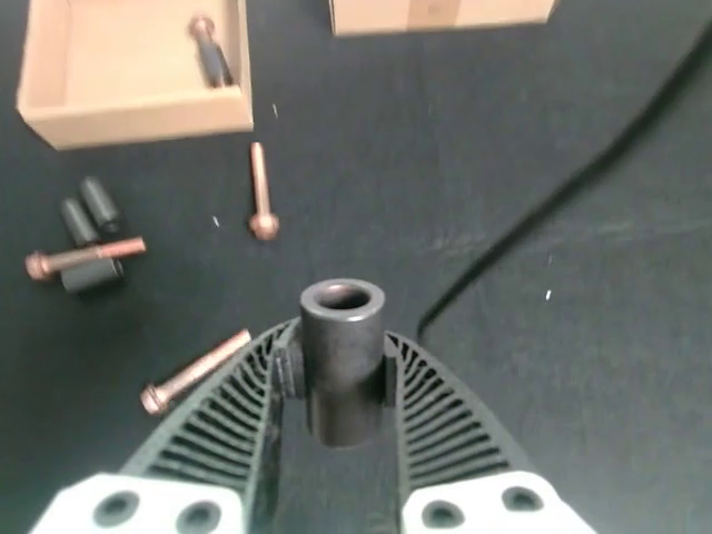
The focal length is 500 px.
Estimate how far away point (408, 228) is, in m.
0.360
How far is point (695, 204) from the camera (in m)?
0.358
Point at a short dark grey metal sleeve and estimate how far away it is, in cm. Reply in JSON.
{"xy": [332, 327], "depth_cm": 11.3}
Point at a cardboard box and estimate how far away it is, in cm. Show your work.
Location: (352, 16)
Edges: (332, 17), (547, 17)
Size in pixels = 547 - 332 = 215 px
Real size ~ 17.9 cm
Distance = focal length * real size / size in pixels = 500 * 17.9 / 215 = 41.6 cm
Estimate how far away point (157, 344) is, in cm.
33.9
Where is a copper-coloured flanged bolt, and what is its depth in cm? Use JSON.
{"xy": [157, 397], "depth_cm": 32.1}
